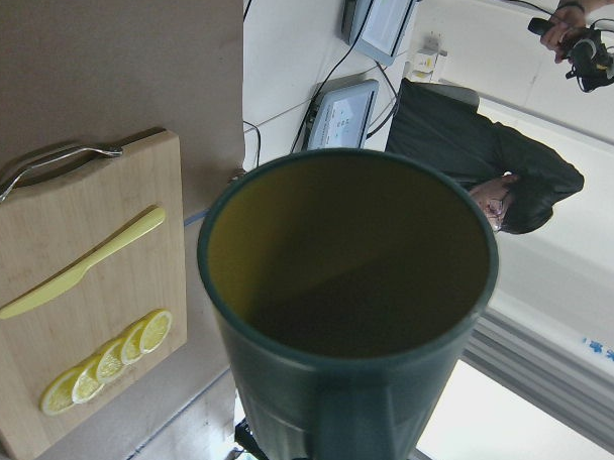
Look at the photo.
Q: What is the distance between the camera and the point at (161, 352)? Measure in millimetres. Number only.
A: 624
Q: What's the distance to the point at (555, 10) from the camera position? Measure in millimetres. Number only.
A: 1071
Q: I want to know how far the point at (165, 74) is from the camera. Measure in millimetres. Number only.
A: 440
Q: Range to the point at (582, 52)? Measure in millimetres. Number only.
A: 900
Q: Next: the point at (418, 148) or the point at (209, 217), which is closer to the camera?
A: point at (209, 217)
